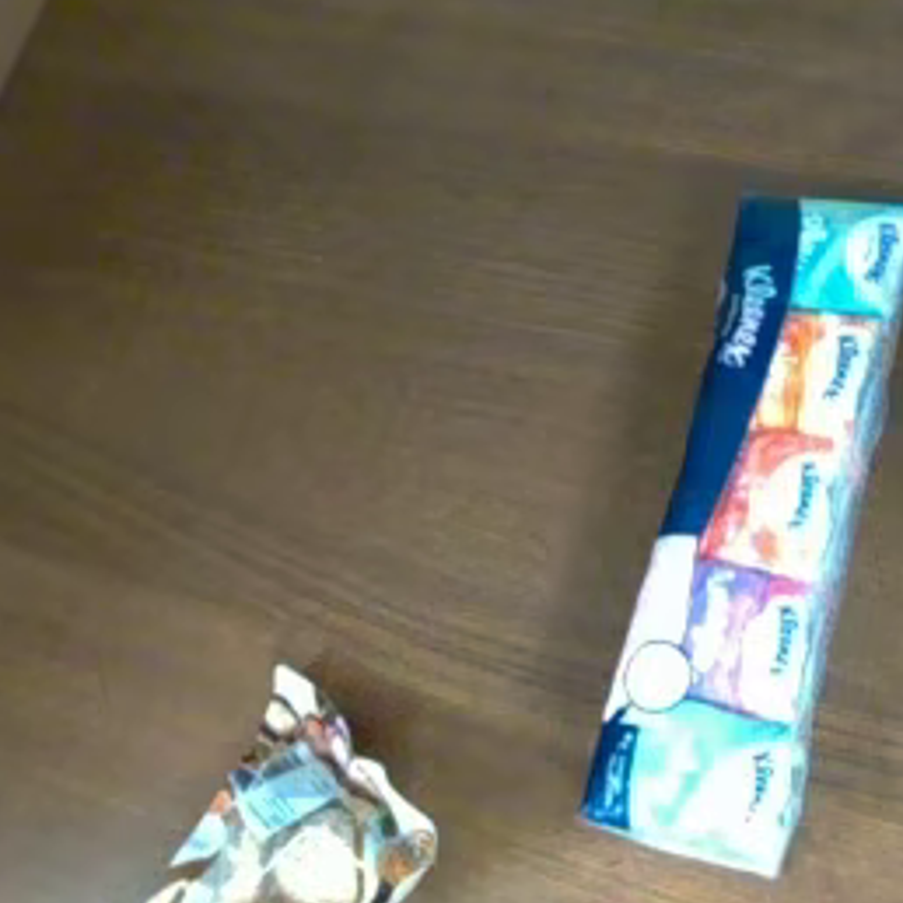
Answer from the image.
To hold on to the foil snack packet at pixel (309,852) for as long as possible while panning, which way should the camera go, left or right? Left
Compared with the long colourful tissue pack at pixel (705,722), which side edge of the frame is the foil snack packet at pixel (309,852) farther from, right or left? Right
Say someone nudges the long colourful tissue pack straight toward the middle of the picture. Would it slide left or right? Left
